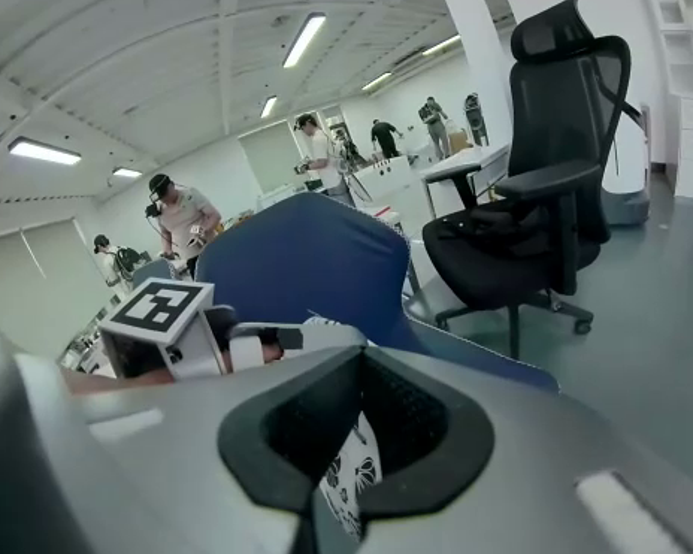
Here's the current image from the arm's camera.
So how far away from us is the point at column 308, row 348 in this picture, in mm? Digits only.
148
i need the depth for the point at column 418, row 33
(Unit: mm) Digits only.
2391
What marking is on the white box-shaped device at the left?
It has a black and white square marker pattern, like a fiducial tag.
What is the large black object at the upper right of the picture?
An office chair with a headrest
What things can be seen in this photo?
There are several people, an office chair, tables, ceiling lights, a large blue object, a device with a square tag, and gripper jaws.
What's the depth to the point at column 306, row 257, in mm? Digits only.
406
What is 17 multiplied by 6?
102
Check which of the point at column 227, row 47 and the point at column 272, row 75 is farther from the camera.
point at column 272, row 75
